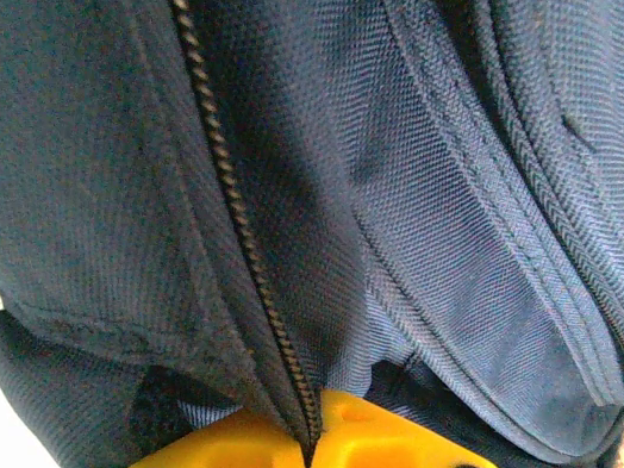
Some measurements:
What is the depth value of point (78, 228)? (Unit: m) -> 0.061 m, roughly.
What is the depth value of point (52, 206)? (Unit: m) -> 0.061 m, roughly.
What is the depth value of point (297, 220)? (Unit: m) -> 0.067 m, roughly.
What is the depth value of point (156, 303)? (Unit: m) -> 0.063 m, roughly.
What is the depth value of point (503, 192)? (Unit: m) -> 0.085 m, roughly.
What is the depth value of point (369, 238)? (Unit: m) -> 0.082 m, roughly.
